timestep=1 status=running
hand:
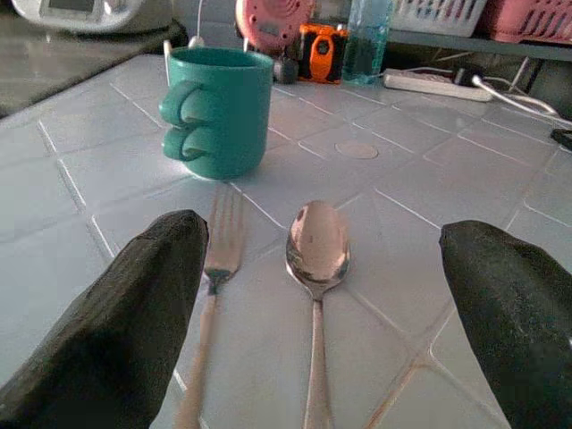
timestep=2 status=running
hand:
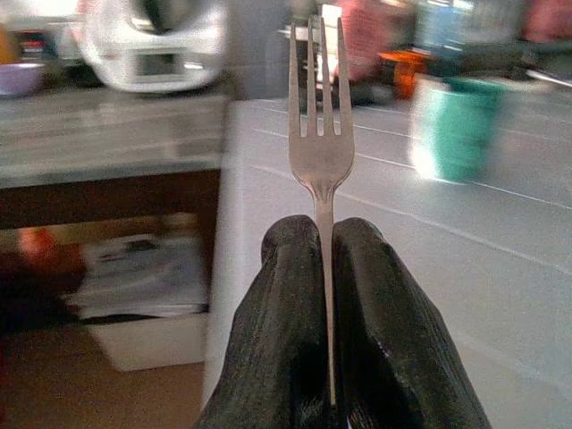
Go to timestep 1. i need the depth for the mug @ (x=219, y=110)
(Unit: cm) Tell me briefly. It's 25.0 cm away.
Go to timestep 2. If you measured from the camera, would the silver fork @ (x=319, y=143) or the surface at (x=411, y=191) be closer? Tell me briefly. Should be the silver fork @ (x=319, y=143).
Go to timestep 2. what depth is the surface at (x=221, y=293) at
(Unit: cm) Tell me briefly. It's roughly 23.9 cm from the lens.
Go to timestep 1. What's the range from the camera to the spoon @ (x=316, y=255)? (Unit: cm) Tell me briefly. Its depth is about 20.9 cm.
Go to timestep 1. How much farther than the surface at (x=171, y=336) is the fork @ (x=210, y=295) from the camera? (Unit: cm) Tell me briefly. About 11.3 cm further away.
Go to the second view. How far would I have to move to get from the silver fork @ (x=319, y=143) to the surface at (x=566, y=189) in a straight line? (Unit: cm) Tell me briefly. I'd say 33.1 cm.
